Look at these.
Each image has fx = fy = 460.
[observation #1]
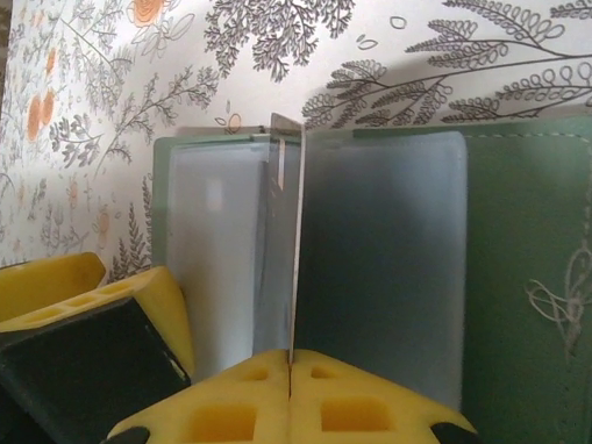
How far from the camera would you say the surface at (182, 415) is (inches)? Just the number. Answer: 2.7
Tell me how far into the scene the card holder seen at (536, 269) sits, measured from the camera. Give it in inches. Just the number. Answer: 3.6
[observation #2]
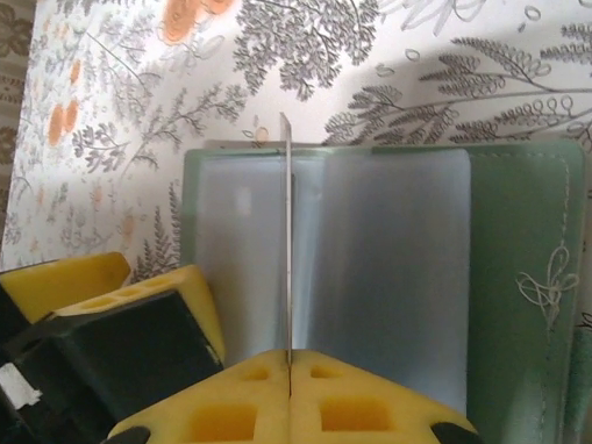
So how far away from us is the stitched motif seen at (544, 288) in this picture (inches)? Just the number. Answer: 4.2
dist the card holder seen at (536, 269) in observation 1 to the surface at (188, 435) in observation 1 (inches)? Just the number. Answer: 2.8
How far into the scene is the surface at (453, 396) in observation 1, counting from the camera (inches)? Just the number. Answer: 3.8
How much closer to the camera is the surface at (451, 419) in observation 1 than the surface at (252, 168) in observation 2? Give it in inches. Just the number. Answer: 4.6
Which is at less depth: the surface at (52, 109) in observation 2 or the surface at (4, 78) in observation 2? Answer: surface at (52, 109) in observation 2
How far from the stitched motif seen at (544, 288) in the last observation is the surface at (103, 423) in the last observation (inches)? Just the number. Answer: 4.9
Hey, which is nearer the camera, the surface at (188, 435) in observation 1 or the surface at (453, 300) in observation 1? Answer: surface at (188, 435) in observation 1
